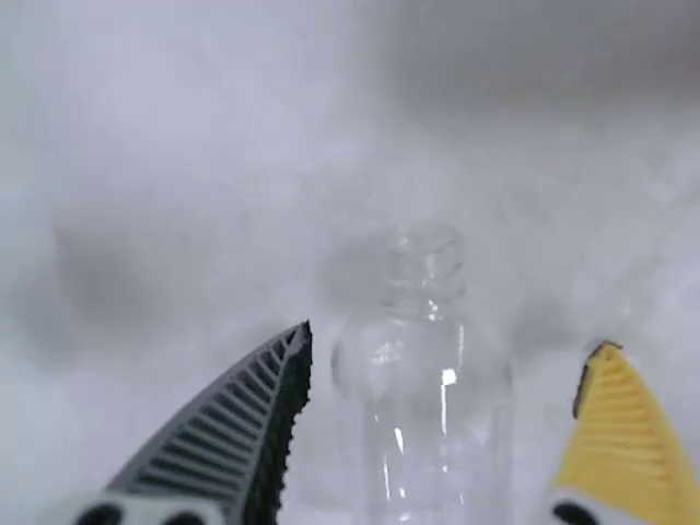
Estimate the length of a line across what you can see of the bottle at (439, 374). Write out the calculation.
Physical span ≈ 5.1 cm
Edge pixels: (333, 374), (511, 374)
Span in the image = 511 - 333 = 178 px
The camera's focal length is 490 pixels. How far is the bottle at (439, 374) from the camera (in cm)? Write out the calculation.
Depth = focal length · physical span / span in the image = 490 · 5.1 / 178 = 14.0 cm
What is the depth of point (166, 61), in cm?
11.0
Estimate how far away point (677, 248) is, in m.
0.123
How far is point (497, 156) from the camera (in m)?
0.115
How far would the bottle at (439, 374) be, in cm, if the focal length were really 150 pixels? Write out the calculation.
Depth = focal length · physical span / span in the image = 150 · 5.1 / 178 = 4.3 cm
